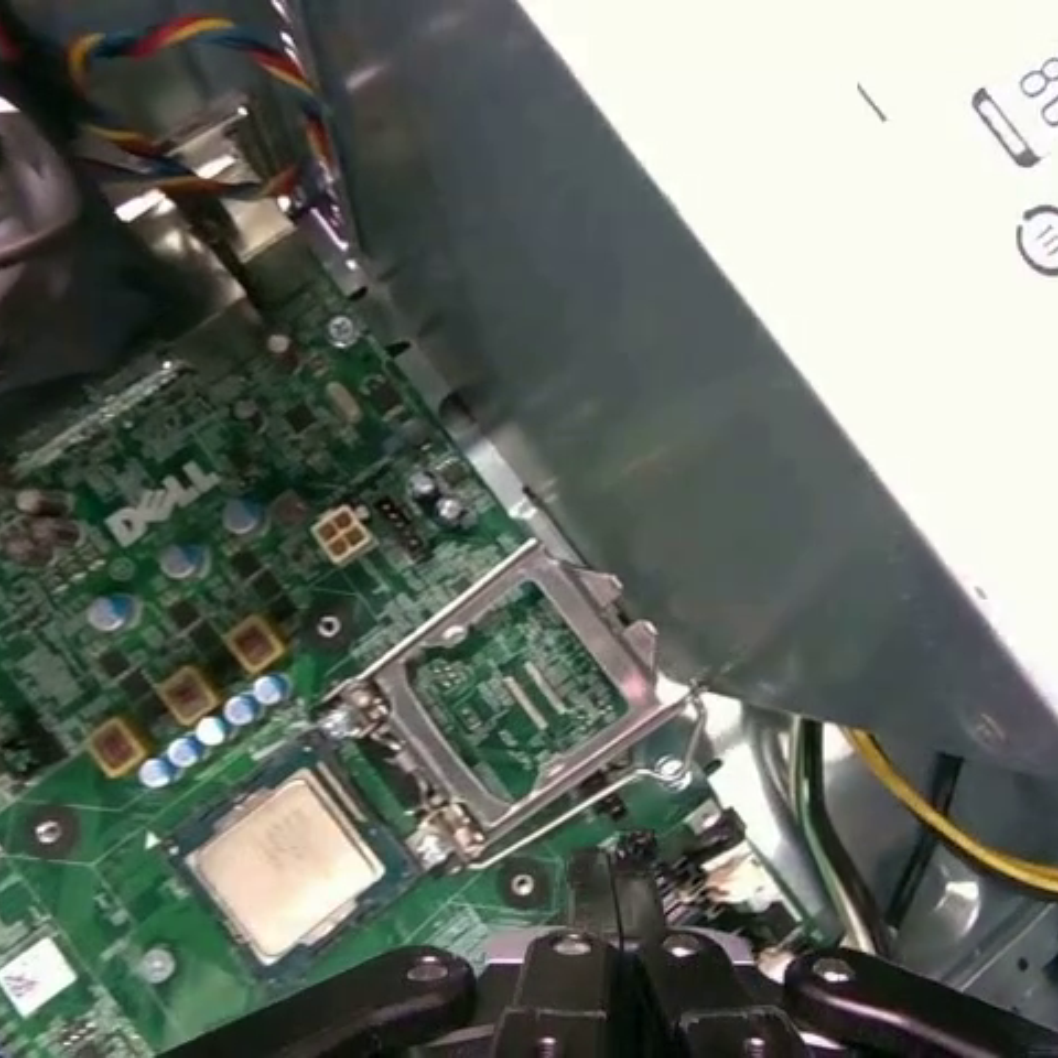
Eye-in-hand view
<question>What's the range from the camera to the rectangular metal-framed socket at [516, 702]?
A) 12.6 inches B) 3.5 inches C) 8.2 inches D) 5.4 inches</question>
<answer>C) 8.2 inches</answer>
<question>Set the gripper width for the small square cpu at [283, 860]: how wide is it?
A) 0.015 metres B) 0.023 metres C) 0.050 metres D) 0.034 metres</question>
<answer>D) 0.034 metres</answer>
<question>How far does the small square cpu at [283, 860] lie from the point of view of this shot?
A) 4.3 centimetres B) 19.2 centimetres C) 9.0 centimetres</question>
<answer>B) 19.2 centimetres</answer>
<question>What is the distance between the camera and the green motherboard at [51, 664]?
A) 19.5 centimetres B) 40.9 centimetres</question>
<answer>A) 19.5 centimetres</answer>
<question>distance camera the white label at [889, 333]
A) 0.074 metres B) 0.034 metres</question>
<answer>A) 0.074 metres</answer>
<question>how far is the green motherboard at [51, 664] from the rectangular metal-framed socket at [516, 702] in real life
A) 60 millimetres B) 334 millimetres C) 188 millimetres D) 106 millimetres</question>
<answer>D) 106 millimetres</answer>
